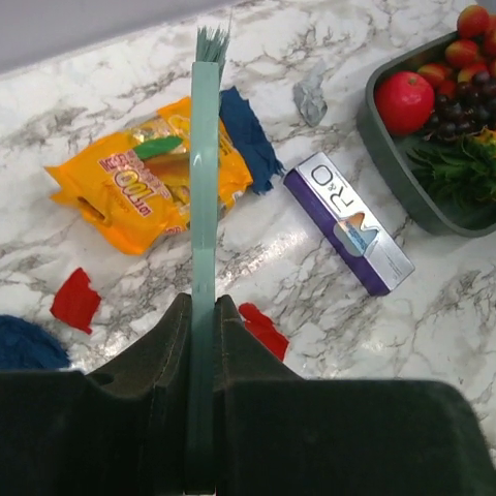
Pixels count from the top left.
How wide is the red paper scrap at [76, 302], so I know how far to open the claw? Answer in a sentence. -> My estimate is 1.7 inches.
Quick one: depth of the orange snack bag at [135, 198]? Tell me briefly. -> Roughly 16.2 inches from the viewpoint.
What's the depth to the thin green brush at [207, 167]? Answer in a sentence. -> It's about 5.3 inches away.
